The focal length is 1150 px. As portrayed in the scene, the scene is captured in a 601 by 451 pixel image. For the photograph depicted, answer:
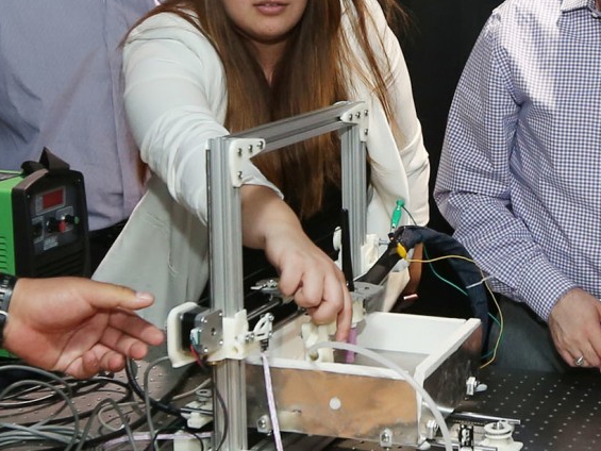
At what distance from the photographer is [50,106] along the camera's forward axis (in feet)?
8.76

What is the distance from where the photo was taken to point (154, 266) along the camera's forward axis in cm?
187

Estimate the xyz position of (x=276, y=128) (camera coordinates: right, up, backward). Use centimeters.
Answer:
(-3, 12, -138)

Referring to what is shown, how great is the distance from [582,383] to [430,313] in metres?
1.39

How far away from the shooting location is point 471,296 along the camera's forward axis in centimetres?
175

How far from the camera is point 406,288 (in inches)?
76.9

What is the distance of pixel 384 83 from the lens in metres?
1.92

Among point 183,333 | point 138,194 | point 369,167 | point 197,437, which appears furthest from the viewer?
point 138,194

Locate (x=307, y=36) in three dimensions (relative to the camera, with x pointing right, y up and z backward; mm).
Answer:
(12, 315, -1903)

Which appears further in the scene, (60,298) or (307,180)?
(307,180)

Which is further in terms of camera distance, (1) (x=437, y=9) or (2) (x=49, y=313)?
(1) (x=437, y=9)

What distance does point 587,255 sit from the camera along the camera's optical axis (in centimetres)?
198

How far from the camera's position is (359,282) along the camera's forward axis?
155 cm

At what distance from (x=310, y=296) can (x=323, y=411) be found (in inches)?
5.3

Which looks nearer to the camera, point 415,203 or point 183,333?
point 183,333

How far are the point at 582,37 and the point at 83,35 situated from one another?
1.24 metres

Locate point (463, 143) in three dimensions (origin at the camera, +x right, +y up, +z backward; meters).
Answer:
(0.29, 0.15, -2.06)

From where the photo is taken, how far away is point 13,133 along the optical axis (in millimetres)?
2744

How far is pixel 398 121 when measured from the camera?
2.02 meters

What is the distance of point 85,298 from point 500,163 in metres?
0.92

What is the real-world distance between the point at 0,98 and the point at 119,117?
11.0 inches

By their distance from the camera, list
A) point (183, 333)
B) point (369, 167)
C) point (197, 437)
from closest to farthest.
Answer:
point (183, 333) < point (197, 437) < point (369, 167)

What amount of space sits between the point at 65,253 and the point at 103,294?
0.59 meters
